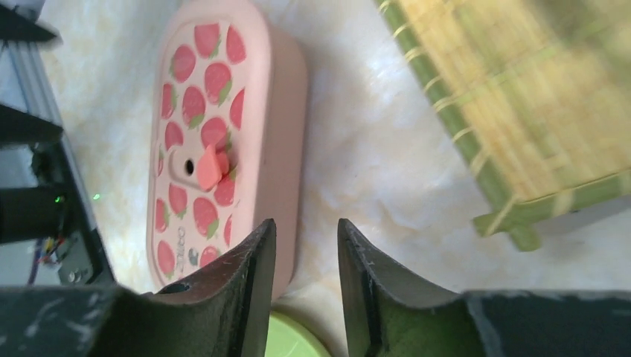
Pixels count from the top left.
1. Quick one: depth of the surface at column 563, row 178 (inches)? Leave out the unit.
4.8
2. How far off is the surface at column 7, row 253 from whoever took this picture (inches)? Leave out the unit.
20.2
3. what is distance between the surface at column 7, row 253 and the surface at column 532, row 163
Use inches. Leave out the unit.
27.9
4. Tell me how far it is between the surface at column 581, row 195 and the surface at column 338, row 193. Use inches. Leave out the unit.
4.5
